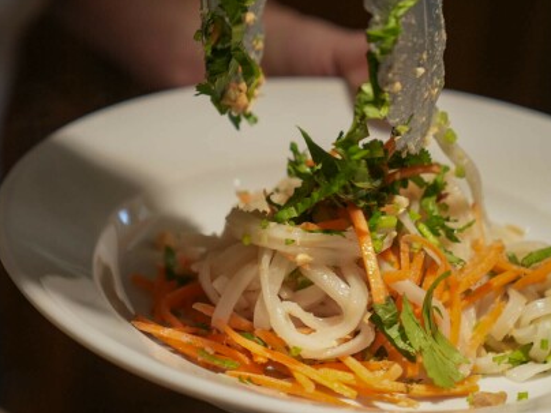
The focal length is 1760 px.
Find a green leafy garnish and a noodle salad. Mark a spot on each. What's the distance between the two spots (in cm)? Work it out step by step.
Green leafy garnish: pixel (422, 338), depth ≈ 59.7 cm
Noodle salad: pixel (375, 277), depth ≈ 60.7 cm
Gap in the image plane ≈ 2.5 cm
Depth gap = 60.7 − 59.7 = 1.0 cm
Straight-line distance = √(gap in the image plane² + depth gap²) = √(2.5² + 1.0²) = 2.7 cm
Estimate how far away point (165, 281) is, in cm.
64.8
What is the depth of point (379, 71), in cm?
55.0
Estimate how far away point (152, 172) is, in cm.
67.9
